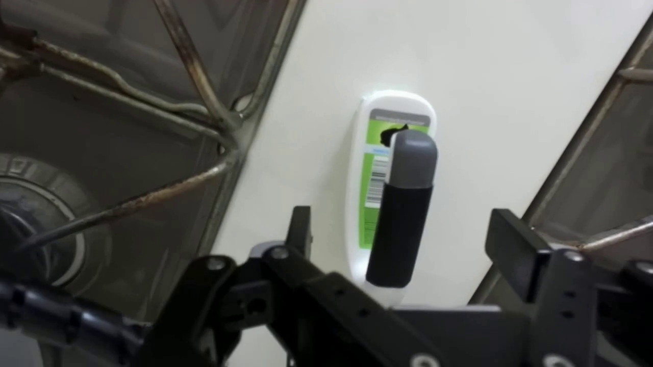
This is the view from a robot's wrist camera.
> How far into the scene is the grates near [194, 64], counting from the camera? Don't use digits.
one hundred fifty-six millimetres
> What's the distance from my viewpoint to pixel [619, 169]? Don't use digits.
two hundred thirty-one millimetres
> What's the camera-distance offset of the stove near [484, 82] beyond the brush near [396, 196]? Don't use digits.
fifty-three millimetres
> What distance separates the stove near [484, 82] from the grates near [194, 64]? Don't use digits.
one hundred forty-seven millimetres
